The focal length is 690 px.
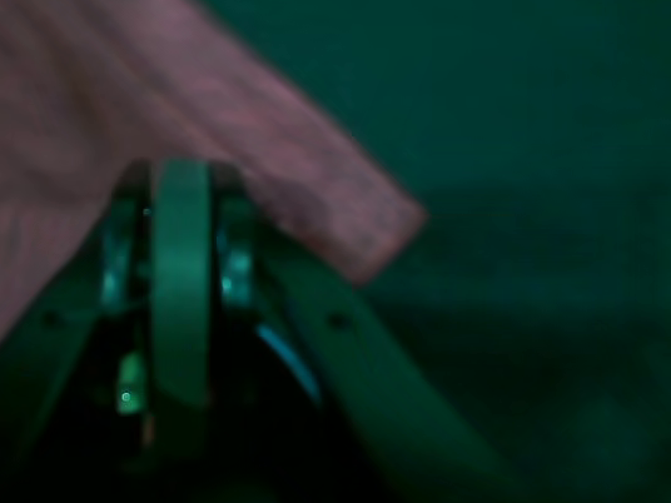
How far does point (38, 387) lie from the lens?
2.60 inches

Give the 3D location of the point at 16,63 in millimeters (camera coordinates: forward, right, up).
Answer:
(136, -67, 40)

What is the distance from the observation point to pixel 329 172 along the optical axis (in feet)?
0.477

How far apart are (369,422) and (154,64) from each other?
10.0cm

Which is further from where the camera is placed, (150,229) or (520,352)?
(520,352)

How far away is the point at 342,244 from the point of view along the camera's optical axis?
0.147 meters

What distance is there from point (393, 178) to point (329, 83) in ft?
0.077

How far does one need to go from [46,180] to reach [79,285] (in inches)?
2.60

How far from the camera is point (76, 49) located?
0.137 m

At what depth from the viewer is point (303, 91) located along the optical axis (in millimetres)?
144

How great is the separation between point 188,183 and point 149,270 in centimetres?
1.5

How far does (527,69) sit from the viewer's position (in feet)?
0.489

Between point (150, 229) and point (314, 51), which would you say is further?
point (314, 51)

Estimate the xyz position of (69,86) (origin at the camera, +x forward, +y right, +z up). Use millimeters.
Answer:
(138, -56, 35)

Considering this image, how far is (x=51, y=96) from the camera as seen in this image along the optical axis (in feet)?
0.451

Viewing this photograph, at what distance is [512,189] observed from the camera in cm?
15.1

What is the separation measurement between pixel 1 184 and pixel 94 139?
23 millimetres

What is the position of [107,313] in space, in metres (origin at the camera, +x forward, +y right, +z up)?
(0.080, -0.028, -0.008)

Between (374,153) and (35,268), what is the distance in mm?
76

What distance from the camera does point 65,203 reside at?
0.457 ft
